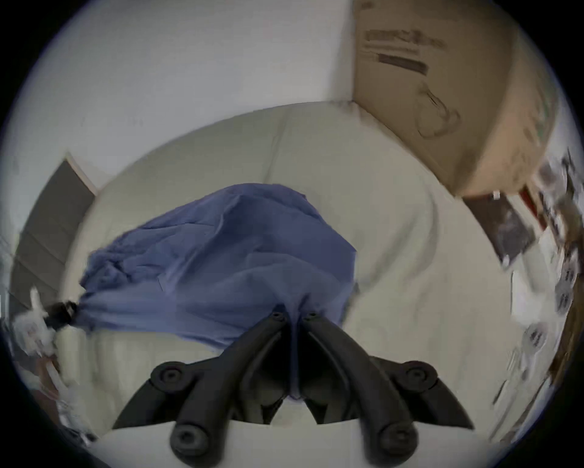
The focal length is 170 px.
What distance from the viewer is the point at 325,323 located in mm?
81

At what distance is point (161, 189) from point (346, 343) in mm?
474

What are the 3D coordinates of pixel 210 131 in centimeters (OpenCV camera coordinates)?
(-28.5, -35.6, 49.0)

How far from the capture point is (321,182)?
273 millimetres

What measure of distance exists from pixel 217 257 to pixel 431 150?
17.66 inches

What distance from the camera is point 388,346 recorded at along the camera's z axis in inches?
5.37

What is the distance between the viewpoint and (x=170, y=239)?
206mm

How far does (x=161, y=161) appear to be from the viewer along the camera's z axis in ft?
1.460

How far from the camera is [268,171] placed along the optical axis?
0.999 feet

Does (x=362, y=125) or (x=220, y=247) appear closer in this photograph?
(x=220, y=247)

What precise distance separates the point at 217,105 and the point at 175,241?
0.611 m

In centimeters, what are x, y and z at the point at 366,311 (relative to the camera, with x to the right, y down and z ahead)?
(7.9, 8.2, 16.2)

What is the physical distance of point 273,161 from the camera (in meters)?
0.322

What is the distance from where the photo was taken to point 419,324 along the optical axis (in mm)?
141

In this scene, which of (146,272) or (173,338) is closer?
(173,338)

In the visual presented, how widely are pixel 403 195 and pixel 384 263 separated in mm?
134

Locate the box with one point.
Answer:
[442, 96]

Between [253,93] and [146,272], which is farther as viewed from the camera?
[253,93]
